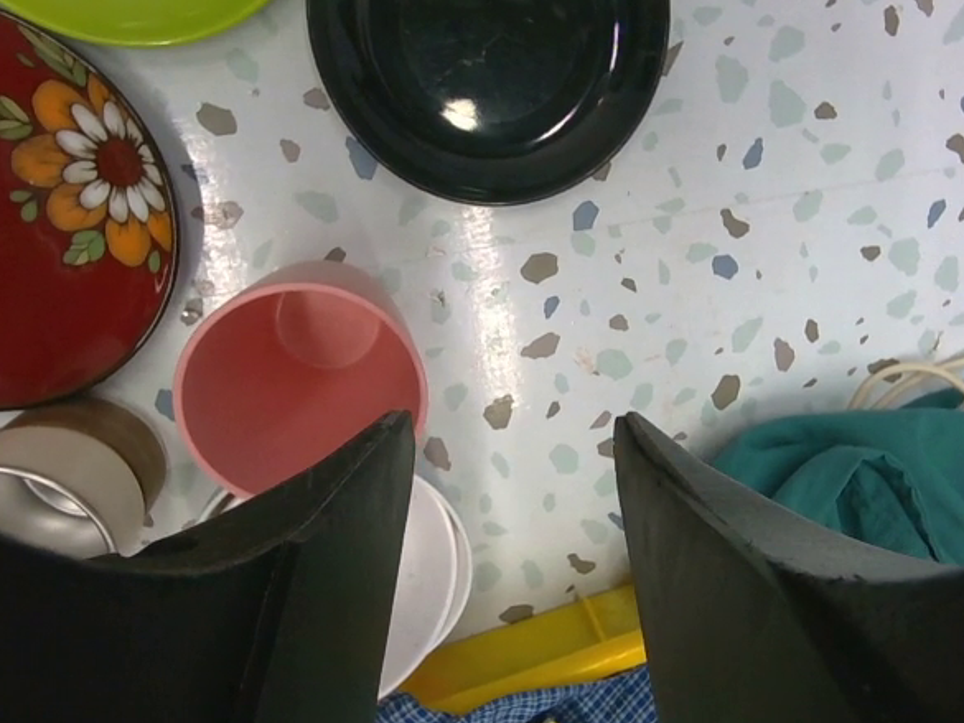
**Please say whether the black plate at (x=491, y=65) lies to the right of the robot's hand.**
no

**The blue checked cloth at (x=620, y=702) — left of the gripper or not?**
no

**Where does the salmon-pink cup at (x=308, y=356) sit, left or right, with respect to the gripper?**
left

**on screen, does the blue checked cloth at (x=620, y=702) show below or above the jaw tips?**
below

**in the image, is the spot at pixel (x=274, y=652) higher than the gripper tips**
no

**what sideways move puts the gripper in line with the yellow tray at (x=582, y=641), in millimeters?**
36 to the right

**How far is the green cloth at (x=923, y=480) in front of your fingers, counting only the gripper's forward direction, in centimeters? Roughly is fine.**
7

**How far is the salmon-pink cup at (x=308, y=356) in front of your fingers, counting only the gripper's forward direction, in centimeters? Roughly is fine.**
11

